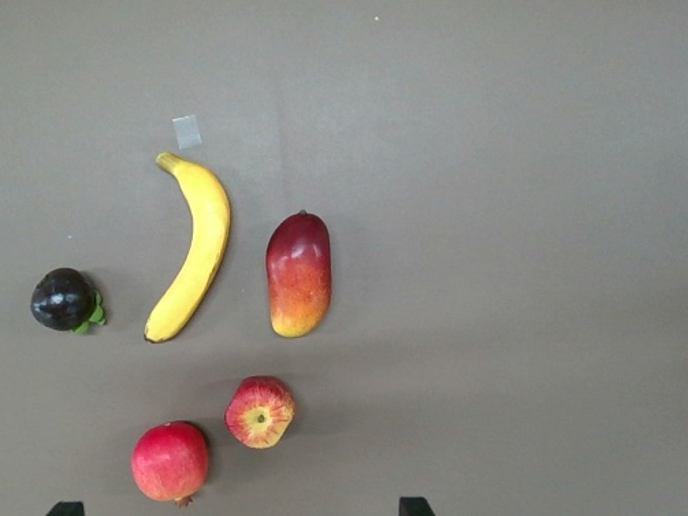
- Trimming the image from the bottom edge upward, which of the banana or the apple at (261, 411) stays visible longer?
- The banana
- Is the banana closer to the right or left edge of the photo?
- Left
